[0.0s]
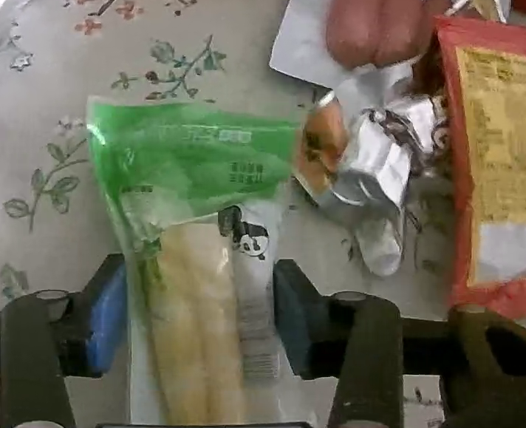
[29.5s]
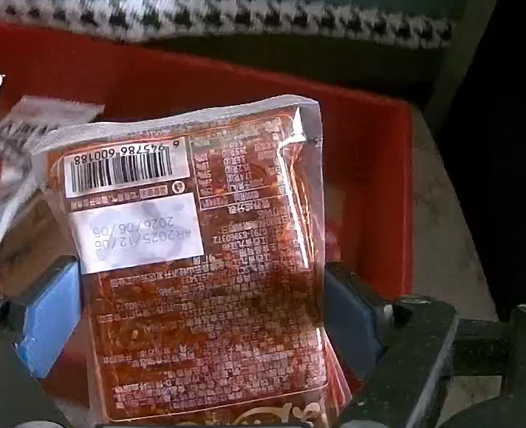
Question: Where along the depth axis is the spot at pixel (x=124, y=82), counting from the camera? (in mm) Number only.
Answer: 307

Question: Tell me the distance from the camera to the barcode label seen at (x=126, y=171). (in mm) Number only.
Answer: 129

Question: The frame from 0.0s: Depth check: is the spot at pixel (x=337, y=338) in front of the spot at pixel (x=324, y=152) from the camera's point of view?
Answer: yes

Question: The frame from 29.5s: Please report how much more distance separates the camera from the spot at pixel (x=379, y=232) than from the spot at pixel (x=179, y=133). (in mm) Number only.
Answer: 174

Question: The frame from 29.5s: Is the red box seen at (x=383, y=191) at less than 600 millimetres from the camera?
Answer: yes

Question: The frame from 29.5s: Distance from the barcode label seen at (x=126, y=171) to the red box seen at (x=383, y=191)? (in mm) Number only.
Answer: 211

